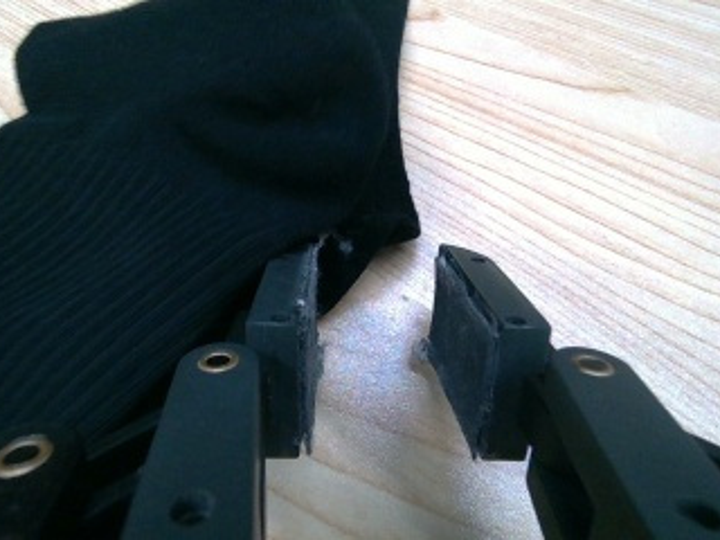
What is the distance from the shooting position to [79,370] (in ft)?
0.27

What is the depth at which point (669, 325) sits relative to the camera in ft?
0.37

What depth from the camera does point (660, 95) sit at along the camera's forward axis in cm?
14.8

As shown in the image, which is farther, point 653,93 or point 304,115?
point 653,93

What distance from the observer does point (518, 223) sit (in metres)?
0.13

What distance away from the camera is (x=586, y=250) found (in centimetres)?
12.2

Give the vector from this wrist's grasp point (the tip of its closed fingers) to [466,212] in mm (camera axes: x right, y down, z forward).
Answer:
(24, -21, 15)

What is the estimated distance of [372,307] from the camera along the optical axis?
0.375 feet

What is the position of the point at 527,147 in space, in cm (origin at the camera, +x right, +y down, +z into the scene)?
(4.6, -3.4, 13.8)

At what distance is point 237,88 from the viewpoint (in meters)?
0.11

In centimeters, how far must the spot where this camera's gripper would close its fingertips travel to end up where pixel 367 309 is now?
0.3

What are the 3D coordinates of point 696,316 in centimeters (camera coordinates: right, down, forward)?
(7.7, 1.1, 11.5)

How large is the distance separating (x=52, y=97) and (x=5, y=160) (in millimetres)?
21

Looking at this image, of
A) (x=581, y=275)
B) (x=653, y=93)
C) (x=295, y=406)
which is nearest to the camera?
(x=295, y=406)

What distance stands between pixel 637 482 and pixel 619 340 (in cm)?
6.8

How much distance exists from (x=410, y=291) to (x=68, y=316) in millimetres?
72

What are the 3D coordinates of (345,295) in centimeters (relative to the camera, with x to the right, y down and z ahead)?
(-0.3, 0.6, 11.0)

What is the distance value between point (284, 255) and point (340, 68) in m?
0.04

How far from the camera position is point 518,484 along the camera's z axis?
9.7 centimetres

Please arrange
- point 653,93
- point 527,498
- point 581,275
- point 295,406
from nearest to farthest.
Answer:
point 295,406
point 527,498
point 581,275
point 653,93

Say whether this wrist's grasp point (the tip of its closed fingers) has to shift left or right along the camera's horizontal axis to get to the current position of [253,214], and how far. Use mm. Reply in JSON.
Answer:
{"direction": "left", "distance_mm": 25}

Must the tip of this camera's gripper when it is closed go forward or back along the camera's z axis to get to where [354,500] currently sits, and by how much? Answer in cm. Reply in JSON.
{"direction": "back", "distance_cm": 1.8}

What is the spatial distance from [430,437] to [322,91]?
7.6 centimetres

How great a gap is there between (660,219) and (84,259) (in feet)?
0.44

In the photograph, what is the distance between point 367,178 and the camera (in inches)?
4.23

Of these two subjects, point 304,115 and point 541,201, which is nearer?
point 304,115
